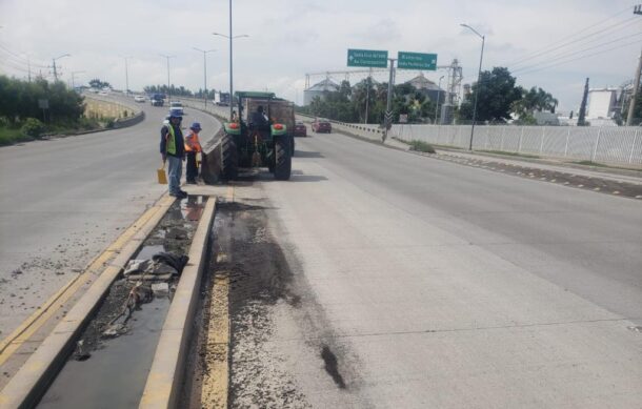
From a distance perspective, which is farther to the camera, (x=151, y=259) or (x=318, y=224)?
(x=318, y=224)

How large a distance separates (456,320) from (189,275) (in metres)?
2.76

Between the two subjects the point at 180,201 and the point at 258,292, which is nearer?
the point at 258,292

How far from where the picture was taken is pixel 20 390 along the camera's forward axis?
123 inches

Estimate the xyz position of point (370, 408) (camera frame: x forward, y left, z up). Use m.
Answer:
(3.37, -0.33, -1.37)

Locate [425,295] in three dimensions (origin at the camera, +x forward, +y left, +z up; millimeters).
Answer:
(5461, -1136, -993)

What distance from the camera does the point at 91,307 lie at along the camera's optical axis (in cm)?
446

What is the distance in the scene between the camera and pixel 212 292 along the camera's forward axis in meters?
5.36

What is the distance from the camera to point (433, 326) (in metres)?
4.67

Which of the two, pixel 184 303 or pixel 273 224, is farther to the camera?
pixel 273 224

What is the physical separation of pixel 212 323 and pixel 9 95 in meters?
37.6

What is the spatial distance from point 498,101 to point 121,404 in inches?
2489

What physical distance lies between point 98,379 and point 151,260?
8.23 ft

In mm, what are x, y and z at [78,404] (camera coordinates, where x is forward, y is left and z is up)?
(3197, 1540, -1270)

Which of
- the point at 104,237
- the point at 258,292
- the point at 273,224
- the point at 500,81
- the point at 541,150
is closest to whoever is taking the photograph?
the point at 258,292

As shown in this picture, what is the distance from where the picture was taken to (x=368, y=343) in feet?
14.1

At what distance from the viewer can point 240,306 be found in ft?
16.5

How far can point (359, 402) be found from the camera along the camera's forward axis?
11.3ft

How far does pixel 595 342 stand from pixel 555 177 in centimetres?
1578

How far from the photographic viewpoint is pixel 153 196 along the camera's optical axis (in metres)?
11.3

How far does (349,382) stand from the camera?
3.69m

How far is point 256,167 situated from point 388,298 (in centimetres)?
1038

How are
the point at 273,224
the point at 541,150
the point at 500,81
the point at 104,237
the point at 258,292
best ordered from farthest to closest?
the point at 500,81, the point at 541,150, the point at 273,224, the point at 104,237, the point at 258,292
